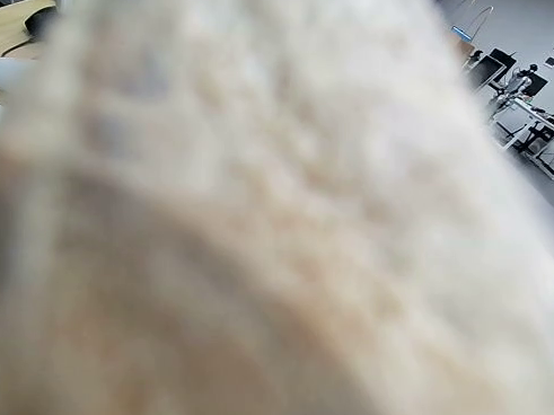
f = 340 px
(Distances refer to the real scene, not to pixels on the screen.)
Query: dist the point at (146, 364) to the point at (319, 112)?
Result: about 51 mm
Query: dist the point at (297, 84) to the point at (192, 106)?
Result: about 20 mm
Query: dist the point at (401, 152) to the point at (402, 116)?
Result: about 9 mm
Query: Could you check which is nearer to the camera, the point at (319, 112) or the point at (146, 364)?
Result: the point at (146, 364)
